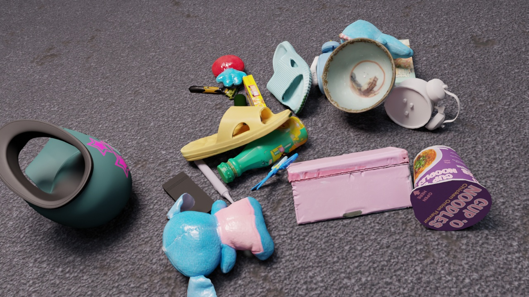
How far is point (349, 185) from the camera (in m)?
0.70
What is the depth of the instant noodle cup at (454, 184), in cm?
68.7
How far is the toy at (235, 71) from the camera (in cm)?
105.7
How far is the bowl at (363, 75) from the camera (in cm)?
84.5
